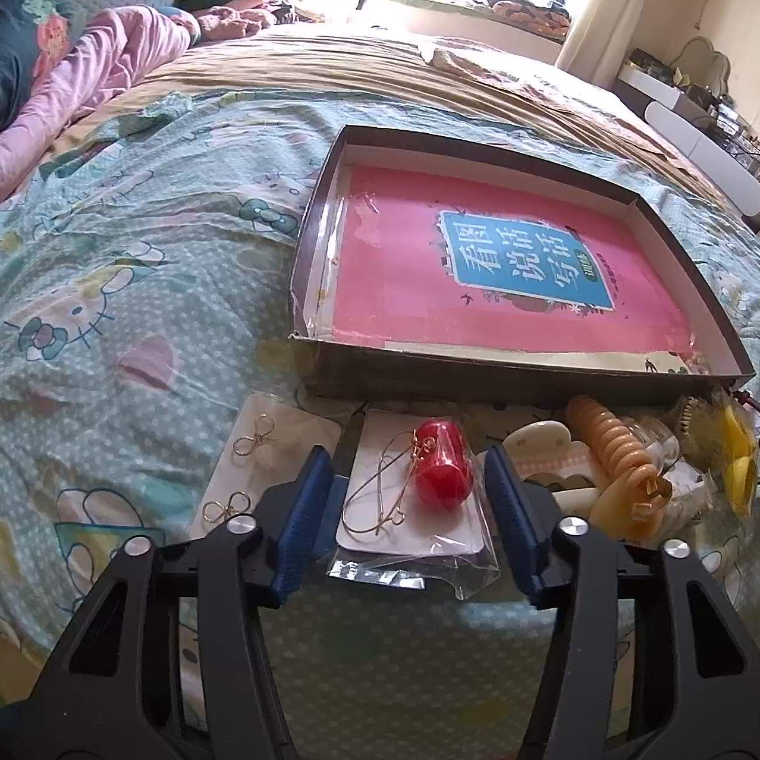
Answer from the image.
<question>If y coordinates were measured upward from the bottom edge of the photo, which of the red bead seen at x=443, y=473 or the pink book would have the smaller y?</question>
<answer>the red bead</answer>
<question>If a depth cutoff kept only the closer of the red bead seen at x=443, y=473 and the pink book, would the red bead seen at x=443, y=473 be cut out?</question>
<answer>no</answer>
